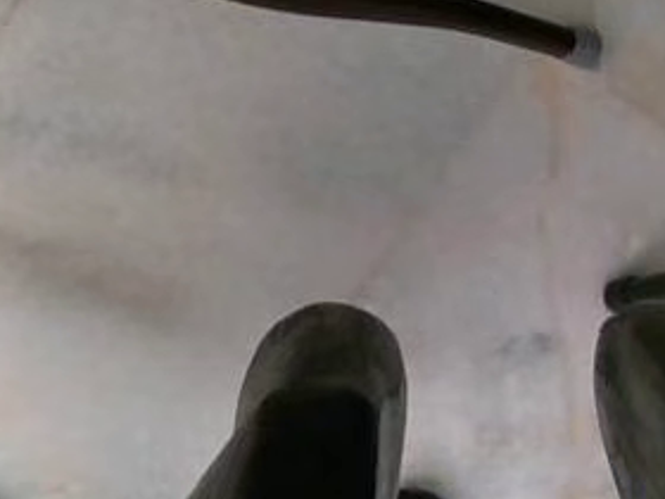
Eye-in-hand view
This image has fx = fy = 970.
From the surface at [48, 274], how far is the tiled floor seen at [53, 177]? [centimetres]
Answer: 6.9 centimetres
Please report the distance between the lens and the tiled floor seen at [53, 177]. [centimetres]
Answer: 70.7 centimetres
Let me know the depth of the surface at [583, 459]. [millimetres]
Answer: 630 millimetres
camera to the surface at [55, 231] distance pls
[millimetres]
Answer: 703 millimetres
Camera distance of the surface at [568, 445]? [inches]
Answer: 24.9 inches
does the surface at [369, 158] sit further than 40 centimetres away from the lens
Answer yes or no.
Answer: yes
